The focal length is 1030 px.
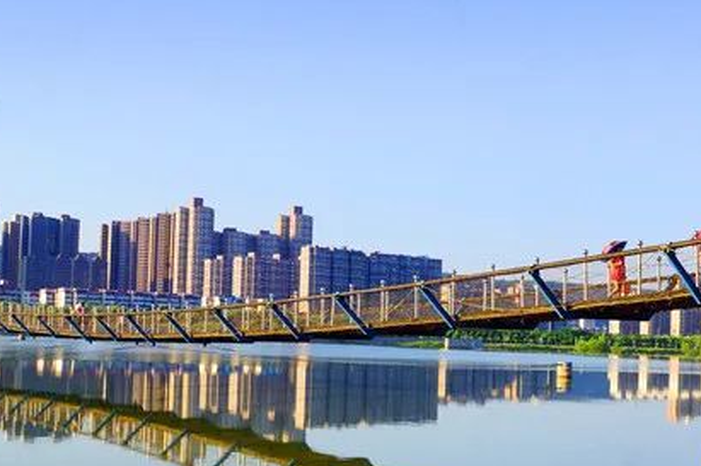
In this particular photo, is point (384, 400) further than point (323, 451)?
Yes

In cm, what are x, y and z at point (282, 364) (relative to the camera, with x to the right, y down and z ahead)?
(-489, 964, 7565)

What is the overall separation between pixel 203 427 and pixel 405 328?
5961mm

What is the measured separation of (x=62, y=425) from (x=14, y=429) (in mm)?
1411

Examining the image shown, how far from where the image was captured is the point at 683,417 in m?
34.4

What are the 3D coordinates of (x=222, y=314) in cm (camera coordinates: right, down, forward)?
(-408, 268, 3375)

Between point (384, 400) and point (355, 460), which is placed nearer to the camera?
point (355, 460)

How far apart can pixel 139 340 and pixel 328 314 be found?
15794mm

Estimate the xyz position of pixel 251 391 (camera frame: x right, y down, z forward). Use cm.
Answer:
(-396, 646, 4208)

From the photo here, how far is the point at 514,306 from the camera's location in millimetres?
21276

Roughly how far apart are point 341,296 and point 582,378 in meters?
38.6

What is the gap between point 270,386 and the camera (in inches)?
1810

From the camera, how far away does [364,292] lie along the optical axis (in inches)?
1005

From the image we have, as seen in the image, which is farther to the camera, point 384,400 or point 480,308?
point 384,400

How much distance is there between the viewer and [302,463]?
20.3 meters

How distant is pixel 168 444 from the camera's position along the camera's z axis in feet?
74.3

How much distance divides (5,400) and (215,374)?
23.5m

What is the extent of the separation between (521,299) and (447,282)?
1658 millimetres

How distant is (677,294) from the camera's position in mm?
16877

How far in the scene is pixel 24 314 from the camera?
56.7m

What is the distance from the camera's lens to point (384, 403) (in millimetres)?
37512
